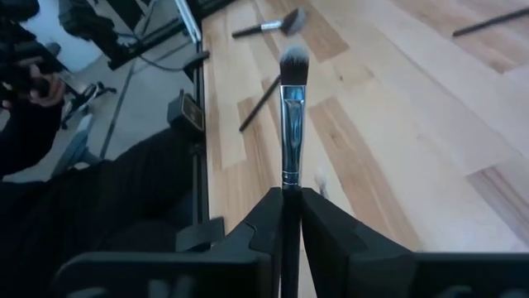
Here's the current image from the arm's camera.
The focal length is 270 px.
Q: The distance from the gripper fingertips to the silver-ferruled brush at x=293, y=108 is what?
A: Approx. 3.6 centimeters
